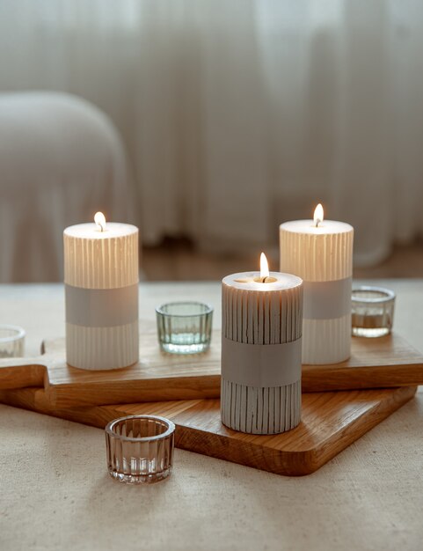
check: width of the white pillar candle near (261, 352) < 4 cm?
No.
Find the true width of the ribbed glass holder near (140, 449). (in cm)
5.9
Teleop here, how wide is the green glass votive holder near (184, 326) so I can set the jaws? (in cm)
4.9
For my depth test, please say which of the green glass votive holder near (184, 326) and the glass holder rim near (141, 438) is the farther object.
green glass votive holder
